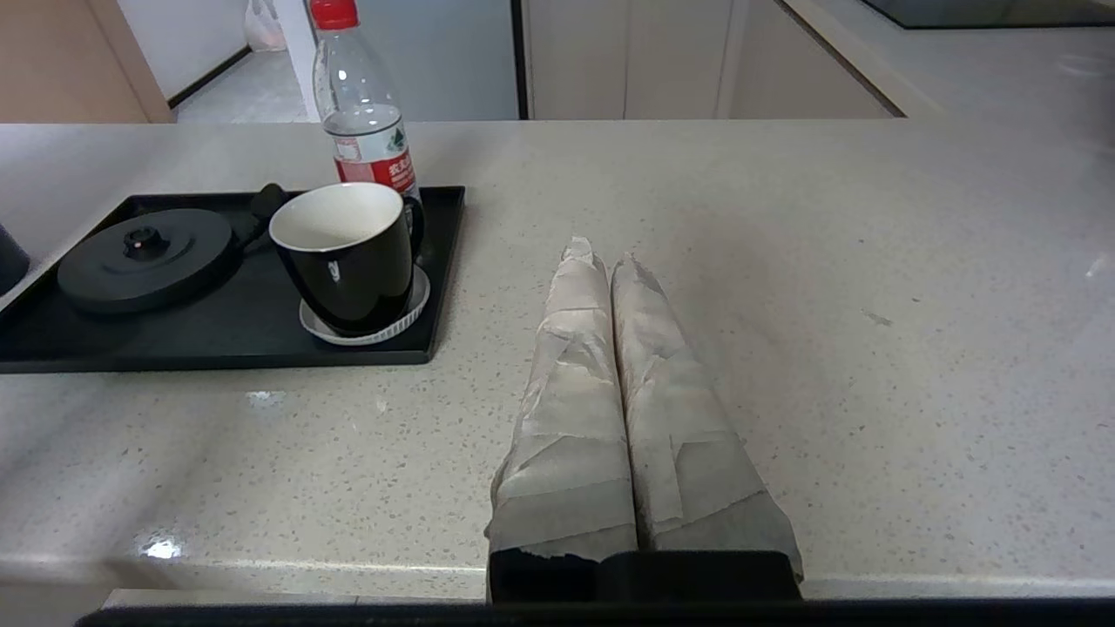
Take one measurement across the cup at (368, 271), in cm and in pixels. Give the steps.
Actual span ≈ 11.2 cm
Opposite edges: (329, 186), (391, 322)
Span in the image = √((391 - 329)² + (322 - 186)²) = 149 px
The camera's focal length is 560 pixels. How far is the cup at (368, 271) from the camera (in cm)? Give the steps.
Distance = focal length × actual span / span in the image = 560 × 11.2 / 149 = 42.1 cm
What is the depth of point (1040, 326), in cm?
44.1
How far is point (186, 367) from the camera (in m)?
0.404
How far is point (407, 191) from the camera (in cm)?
50.6
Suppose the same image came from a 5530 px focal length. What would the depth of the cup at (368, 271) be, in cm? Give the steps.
Distance = focal length × actual span / span in the image = 5530 × 11.2 / 149 = 415.7 cm
